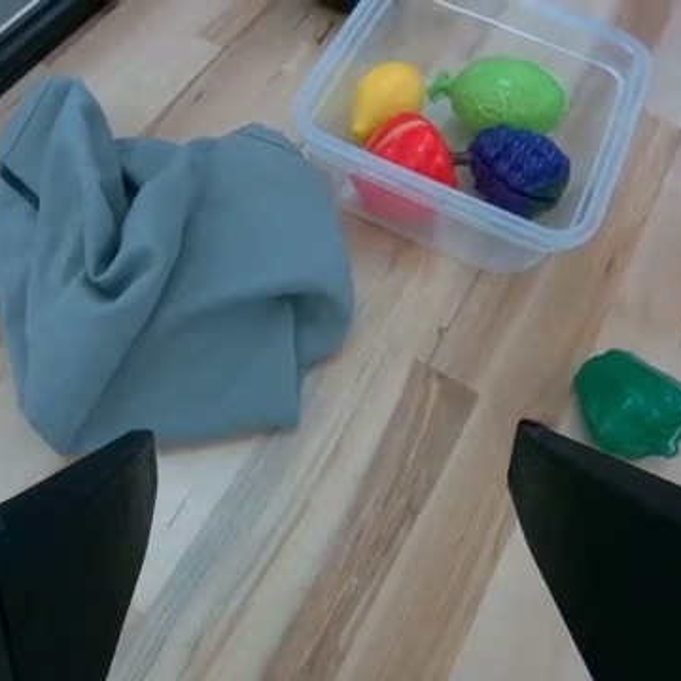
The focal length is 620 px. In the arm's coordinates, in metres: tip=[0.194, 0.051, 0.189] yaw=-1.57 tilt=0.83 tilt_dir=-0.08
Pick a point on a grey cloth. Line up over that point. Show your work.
Grey cloth: pixel (173, 263)
Where the gripper would land: (256, 584)
Error right in the image: about -0.046 m
Error up in the image: about 0.136 m
Image right, in the arm's axes = (cos(yaw), sin(yaw)) = (cos(-1.57), sin(-1.57)) = (0.001, -1.000)
Image up, in the arm's axes = (-sin(yaw), cos(yaw)) = (1.000, 0.001)
Move = error right * image right + error up * image up = -0.046 * (0.001, -1.000) + 0.136 * (1.000, 0.001) = (0.136, 0.046) m
New position = tip + move = (0.194, 0.051) + (0.136, 0.046) = (0.330, 0.097) m
Distance to move = sqrt(0.136^2 + 0.046^2) = 0.144 m
Lined up before the move (within 0.02 m)? 0.144 >= 0.02, so no
